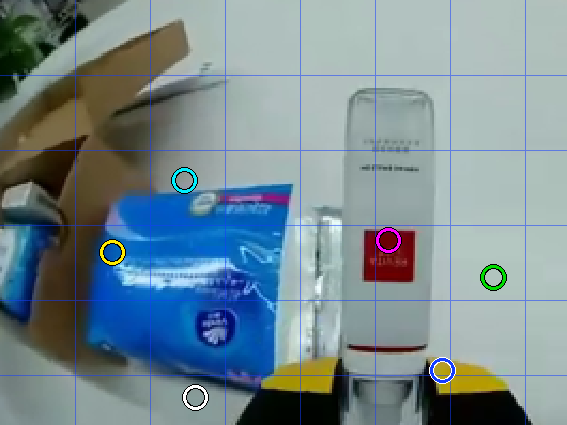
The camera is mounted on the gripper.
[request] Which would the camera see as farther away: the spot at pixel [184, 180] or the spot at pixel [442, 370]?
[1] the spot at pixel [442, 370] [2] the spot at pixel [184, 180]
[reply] 2
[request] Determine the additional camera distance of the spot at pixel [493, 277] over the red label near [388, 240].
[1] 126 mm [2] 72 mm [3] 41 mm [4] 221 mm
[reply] 2
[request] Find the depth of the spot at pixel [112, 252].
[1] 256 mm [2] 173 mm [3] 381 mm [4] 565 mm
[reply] 2
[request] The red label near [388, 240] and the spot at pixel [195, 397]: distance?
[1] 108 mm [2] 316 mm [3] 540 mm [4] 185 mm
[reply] 4
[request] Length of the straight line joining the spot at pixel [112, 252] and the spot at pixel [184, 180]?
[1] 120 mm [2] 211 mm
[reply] 1
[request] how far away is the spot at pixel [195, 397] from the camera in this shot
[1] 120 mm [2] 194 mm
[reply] 2
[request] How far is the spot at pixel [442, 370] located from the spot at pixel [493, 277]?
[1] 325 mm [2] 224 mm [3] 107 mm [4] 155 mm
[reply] 3
